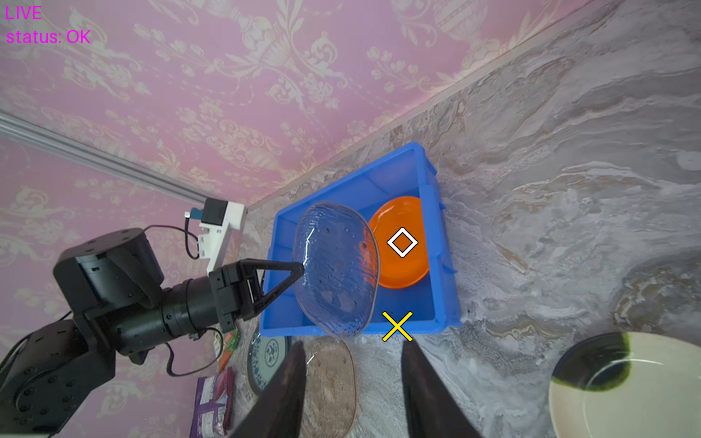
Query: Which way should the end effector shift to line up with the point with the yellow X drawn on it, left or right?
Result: Right.
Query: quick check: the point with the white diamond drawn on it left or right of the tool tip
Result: Right.
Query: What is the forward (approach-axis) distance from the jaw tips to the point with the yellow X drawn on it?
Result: 14.1 centimetres.
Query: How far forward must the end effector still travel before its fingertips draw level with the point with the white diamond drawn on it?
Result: 29.1 centimetres.
